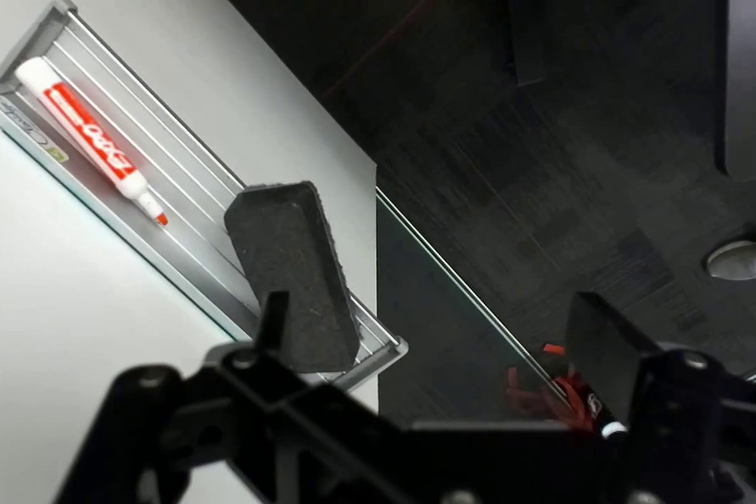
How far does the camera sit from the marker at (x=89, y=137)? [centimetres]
30.5 cm
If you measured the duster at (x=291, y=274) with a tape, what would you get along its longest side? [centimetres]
12.7 cm
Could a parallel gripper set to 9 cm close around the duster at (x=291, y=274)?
yes
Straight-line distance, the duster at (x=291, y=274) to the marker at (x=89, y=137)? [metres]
0.145 m
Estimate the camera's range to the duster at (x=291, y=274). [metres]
0.306 m
